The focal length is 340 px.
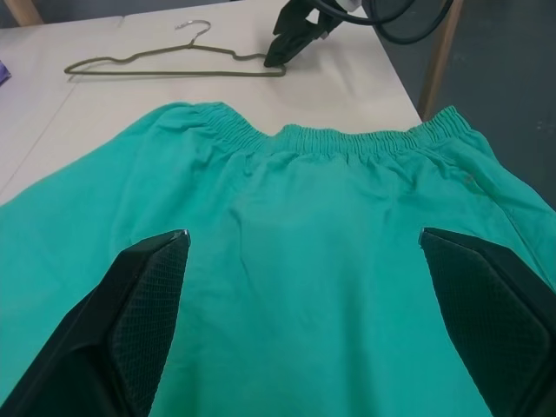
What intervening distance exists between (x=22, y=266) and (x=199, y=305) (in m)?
0.13

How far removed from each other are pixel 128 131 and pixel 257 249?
0.568ft

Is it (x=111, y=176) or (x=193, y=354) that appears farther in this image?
(x=111, y=176)

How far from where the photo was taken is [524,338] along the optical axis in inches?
2.47

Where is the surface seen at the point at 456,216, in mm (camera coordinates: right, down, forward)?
(118, 4, 225)

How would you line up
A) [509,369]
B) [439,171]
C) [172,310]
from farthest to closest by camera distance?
[439,171] → [172,310] → [509,369]

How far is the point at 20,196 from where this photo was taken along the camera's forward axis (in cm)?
25.3

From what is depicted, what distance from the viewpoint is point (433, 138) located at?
263mm

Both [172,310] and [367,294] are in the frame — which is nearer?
[172,310]

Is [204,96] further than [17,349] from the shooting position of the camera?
Yes

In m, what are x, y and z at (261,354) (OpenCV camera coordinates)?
(-0.008, 0.074, 0.175)

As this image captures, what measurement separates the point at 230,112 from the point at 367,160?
12.5cm

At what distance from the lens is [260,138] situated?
0.29m

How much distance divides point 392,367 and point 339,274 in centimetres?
5.5

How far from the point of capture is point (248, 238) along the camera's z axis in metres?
0.21

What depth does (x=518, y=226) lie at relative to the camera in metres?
0.21

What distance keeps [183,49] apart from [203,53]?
3.6 cm

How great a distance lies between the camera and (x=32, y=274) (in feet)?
0.72

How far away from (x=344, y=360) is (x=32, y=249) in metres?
0.21

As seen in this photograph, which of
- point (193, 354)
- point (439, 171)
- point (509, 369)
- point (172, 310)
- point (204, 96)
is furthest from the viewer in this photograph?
point (204, 96)

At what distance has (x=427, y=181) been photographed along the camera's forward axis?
24.7cm

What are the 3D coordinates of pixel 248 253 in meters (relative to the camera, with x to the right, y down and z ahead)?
(-0.018, 0.026, 0.208)

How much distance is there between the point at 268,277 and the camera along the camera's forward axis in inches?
7.81
